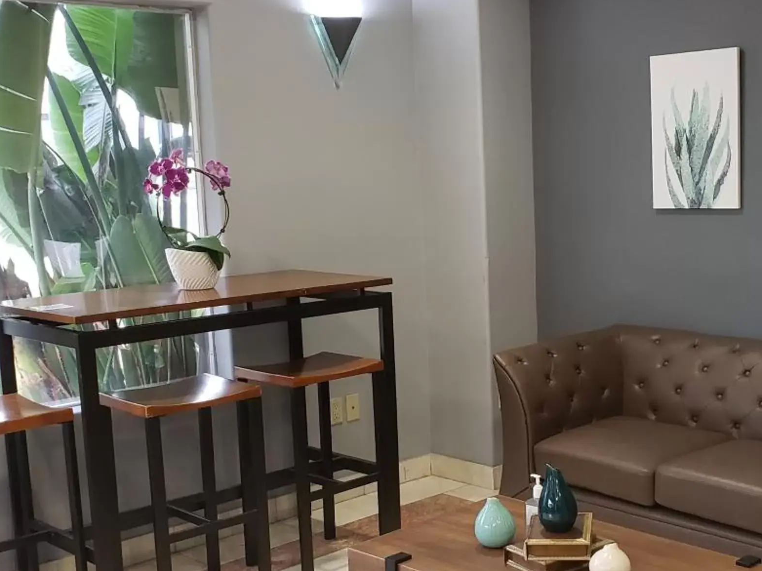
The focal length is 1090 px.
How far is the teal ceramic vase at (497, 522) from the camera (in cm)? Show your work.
Opposite edges: (494, 496), (494, 549)
Physical span ≈ 13.8 cm
Span in the image = 549 - 496 = 53 px
Distance from the camera = focal length · physical span / span in the image = 1090 · 13.8 / 53 = 283.8 cm
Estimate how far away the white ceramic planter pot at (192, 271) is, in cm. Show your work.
Opposite edges: (169, 269), (219, 269)
Physical span ≈ 17.4 cm
Span in the image = 219 - 169 = 50 px
Distance from the camera = focal length · physical span / span in the image = 1090 · 17.4 / 50 = 379.3 cm
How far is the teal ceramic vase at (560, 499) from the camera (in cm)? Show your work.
Opposite edges: (552, 465), (552, 533)
Physical span ≈ 17.0 cm
Span in the image = 533 - 465 = 68 px
Distance from the camera = focal length · physical span / span in the image = 1090 · 17.0 / 68 = 272.5 cm
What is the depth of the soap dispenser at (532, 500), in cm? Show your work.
Opposite edges: (533, 473), (528, 535)
Physical span ≈ 15.8 cm
Span in the image = √((533 - 528)² + (535 - 473)²) = 62 px
Distance from the camera = focal length · physical span / span in the image = 1090 · 15.8 / 62 = 277.8 cm
